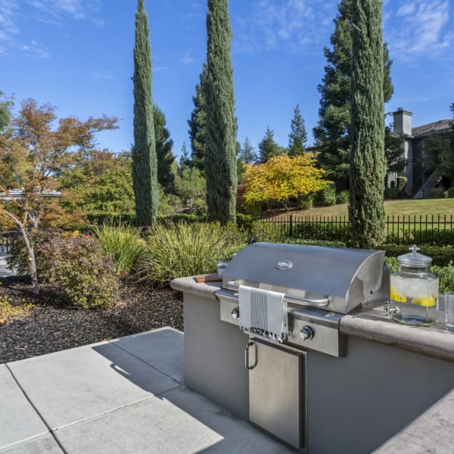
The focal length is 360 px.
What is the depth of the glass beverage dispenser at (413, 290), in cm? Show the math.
Endpoints: (415, 245), (413, 325)
Real size ≈ 37.9 cm
Size in the image = sqrt((415 - 413)^2 + (325 - 245)^2) = 80 px
Depth = focal length * real size / size in the image = 360 * 37.9 / 80 = 170.6 cm
